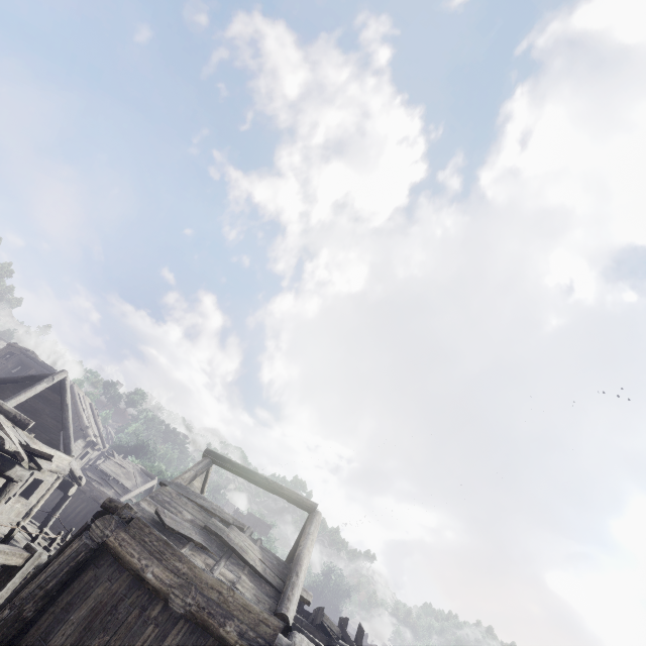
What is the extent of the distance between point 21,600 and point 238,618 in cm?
439

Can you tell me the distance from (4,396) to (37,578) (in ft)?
53.2

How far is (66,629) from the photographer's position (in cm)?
662

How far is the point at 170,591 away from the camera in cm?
714

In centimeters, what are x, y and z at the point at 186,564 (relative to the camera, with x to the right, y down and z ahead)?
(-320, 566, 756)

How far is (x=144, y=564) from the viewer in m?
7.35

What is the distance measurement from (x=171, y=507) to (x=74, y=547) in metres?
2.28

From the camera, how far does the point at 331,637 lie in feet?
40.2

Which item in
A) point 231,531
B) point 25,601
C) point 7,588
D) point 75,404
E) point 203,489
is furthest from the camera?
point 75,404

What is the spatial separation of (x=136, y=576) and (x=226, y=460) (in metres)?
5.87

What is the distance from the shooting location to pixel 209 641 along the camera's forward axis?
22.5 ft

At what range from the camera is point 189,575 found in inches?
293

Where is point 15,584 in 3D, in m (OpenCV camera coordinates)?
(-5.43, 4.63, 5.71)

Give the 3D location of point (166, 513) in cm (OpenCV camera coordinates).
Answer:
(-410, 497, 845)

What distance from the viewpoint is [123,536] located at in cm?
767

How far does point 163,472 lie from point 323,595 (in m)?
34.2

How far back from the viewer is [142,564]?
7340mm

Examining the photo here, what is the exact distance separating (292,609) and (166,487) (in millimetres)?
5035

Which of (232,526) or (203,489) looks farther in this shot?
(203,489)

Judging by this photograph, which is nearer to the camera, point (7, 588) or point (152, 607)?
point (7, 588)

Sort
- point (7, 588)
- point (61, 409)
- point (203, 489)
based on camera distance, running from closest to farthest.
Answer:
1. point (7, 588)
2. point (203, 489)
3. point (61, 409)

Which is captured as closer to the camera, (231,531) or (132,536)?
(132,536)

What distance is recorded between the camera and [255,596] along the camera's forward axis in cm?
764
